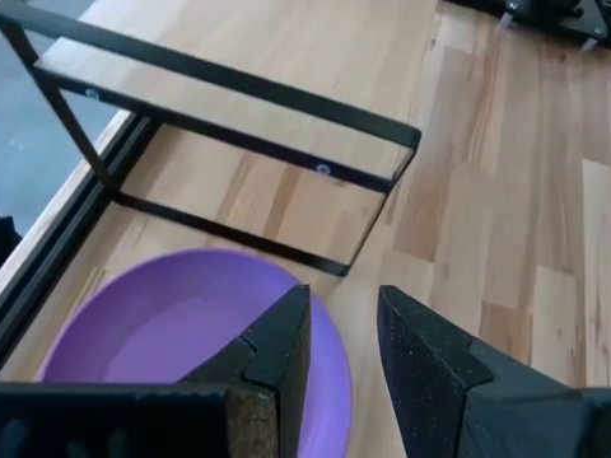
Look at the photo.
Measured left/right from the fingertips, the purple plate near (163, 317) sits 11.9cm left.
Along where the gripper points, the separation between its tips and the purple plate near (163, 317) is 16.5cm.
